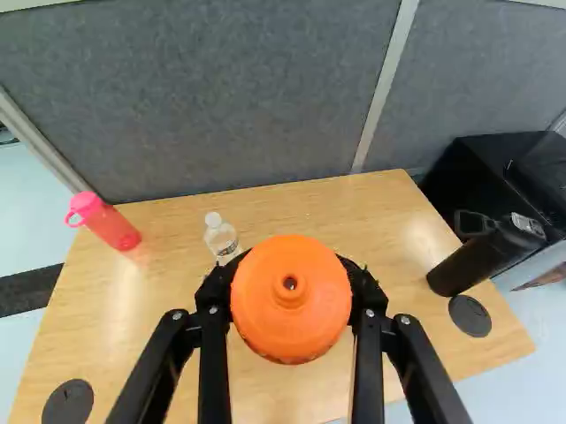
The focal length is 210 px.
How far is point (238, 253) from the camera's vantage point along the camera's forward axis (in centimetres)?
47.8

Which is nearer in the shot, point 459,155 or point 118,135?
point 118,135

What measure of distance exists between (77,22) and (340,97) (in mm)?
544

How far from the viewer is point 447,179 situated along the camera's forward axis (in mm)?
783

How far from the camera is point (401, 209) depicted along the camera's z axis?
65.3 centimetres

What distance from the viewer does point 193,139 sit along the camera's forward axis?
55.6cm

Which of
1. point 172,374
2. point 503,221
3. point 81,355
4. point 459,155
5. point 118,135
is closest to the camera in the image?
point 172,374

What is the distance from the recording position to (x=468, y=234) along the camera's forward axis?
13.57 inches

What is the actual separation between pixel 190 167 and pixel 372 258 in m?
0.574

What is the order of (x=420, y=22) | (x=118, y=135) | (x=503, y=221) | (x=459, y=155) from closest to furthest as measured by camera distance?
(x=503, y=221)
(x=420, y=22)
(x=118, y=135)
(x=459, y=155)

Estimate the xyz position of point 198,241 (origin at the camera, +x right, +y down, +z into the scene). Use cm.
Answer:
(-25.0, 5.6, 57.4)

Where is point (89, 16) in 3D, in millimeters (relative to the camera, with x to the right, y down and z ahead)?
(-346, -354, 341)

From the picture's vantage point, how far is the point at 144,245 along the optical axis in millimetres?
563

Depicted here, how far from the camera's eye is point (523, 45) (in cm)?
52.5

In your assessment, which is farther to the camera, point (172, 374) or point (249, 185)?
point (249, 185)

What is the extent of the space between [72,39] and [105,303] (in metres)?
0.529

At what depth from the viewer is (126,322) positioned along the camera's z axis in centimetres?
45.1

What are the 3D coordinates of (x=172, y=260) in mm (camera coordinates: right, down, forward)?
(-302, 101, 541)

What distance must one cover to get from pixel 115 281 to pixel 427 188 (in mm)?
1113

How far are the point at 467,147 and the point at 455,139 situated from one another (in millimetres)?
56

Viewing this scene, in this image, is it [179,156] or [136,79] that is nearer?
[136,79]

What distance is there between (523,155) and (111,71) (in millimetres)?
1134

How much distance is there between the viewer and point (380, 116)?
619 mm
